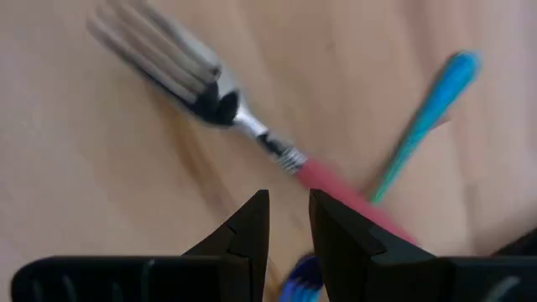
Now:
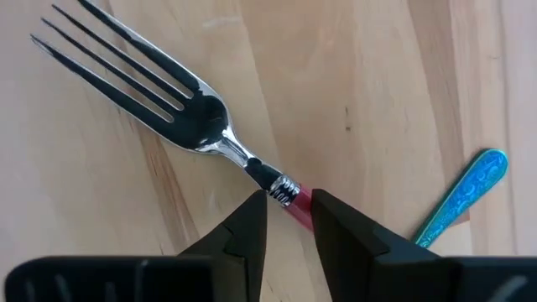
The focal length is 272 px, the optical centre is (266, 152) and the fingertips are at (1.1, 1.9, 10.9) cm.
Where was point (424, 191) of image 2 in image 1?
[404, 104]
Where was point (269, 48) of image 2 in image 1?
out of view
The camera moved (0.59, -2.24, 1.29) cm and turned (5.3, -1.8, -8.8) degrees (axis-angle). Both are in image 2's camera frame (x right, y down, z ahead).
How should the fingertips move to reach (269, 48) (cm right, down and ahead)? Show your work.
In image 1: out of view, so can't triangulate
Depth by eye ≈ 10.9 cm
Right of the camera = (x − centre x) × depth ÷ focal length = (269 − 266) × 10.9 ÷ 272 = 0.1 cm
Down from the camera = (y − centre y) × depth ÷ focal length = (48 − 152) × 10.9 ÷ 272 = -4.2 cm
Offset = (right, down, depth) − fingertips = (0.1, -4.2, 10.9) − (1.1, 1.9, 10.9) = (-1.0, -6.1, 0.0) cm
Would closing now pinch that exact spot? no
